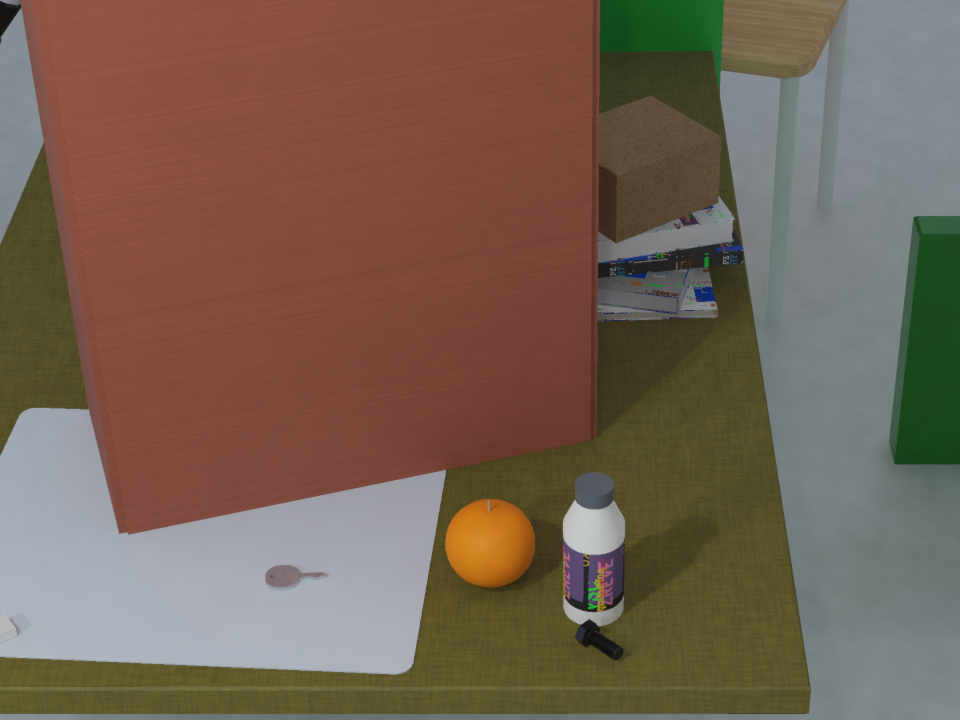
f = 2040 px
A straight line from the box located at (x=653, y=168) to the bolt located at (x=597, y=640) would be 1.8 ft long.
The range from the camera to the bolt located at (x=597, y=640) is 5.2 ft.
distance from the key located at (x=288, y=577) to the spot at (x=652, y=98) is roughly 2.2 ft
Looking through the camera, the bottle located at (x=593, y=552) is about 5.1 ft away.
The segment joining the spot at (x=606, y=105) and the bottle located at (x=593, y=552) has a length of 2.9 ft.
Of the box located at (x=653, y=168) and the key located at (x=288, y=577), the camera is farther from the box.
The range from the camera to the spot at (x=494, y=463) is 5.9 ft.
